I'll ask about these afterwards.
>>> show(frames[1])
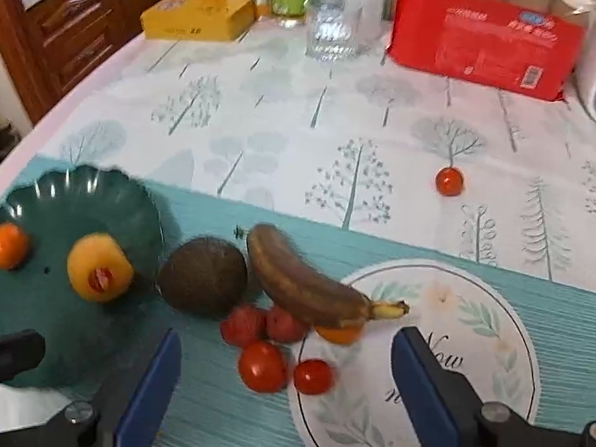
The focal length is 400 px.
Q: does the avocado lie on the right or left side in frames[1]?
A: Left.
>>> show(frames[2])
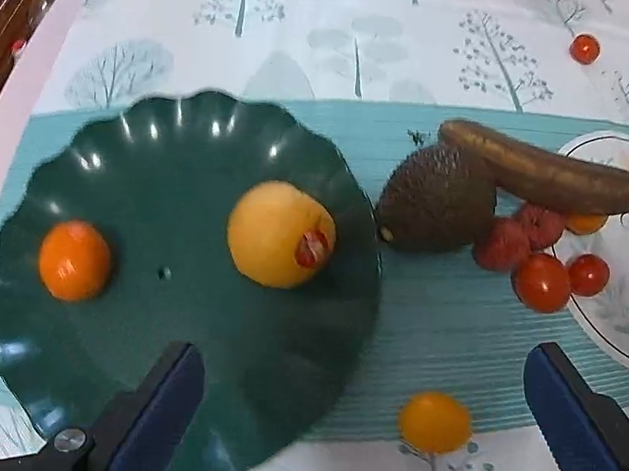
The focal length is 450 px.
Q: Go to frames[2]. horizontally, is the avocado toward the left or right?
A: Right.
